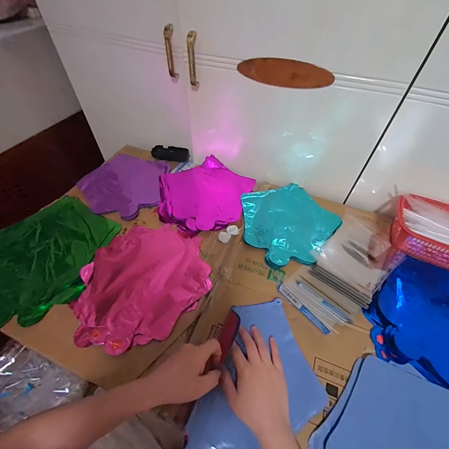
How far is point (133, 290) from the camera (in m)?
0.477
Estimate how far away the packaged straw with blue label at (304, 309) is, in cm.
44.0
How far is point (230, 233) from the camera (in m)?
0.554
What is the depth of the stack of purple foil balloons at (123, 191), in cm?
65.8
